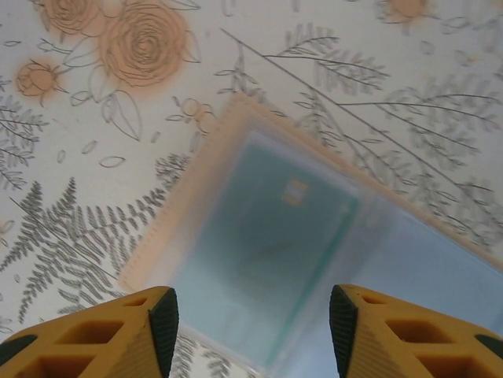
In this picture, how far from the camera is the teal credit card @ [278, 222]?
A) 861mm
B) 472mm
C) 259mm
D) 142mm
D)
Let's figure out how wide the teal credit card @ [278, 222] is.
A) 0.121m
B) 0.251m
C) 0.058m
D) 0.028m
C)
